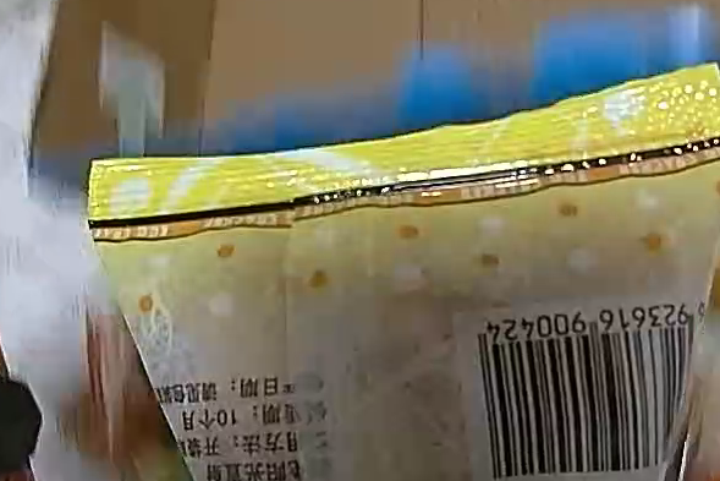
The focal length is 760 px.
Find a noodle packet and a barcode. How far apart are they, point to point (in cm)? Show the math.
Noodle packet: pixel (415, 353), depth ~ 8.2 cm
Barcode: pixel (591, 403), depth ~ 8.1 cm
Offset in the image plane ~ 2.0 cm
Depth offset = 8.2 - 8.1 = 0.1 cm
Total distance = sqrt(offset in the image plane**2 + depth offset**2) = sqrt(2.0**2 + 0.1**2) = 2.0 cm
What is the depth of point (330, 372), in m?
0.08
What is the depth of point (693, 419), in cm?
27.3
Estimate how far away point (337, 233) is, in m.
0.08
